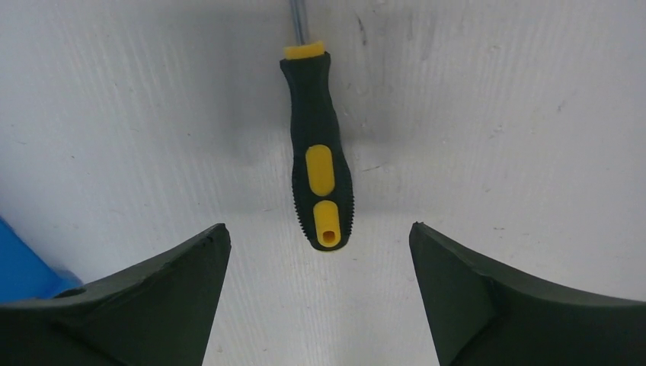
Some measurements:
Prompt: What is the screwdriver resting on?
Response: The screwdriver is lying on a pale, scuffed flat surface.

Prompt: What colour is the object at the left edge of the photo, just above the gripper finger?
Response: Bright blue

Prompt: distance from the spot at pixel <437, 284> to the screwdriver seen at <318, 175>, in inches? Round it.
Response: 3

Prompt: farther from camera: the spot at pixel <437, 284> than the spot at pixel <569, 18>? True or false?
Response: False.

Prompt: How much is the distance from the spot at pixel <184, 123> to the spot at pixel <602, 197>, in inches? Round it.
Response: 9

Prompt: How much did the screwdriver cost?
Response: Can't tell from the photo

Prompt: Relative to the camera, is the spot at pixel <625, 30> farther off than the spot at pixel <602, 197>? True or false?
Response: False.

